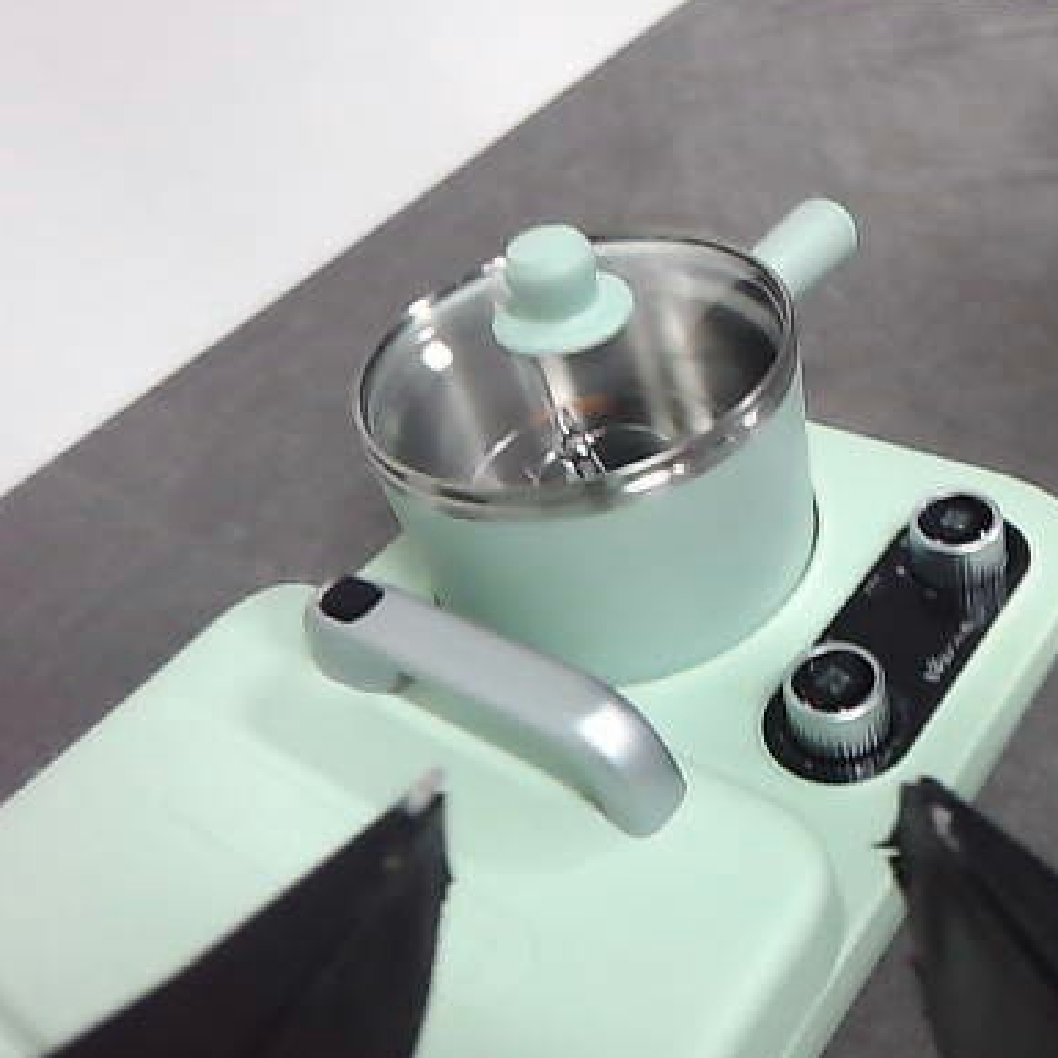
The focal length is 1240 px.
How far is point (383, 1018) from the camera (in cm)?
10.3
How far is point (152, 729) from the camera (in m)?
0.425
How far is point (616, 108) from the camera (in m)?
0.939
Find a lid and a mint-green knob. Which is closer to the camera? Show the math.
Lid: pixel (581, 377), depth ≈ 46.1 cm
Mint-green knob: pixel (561, 303), depth ≈ 41.4 cm
Compare the depths: 41.4 < 46.1
Answer: mint-green knob
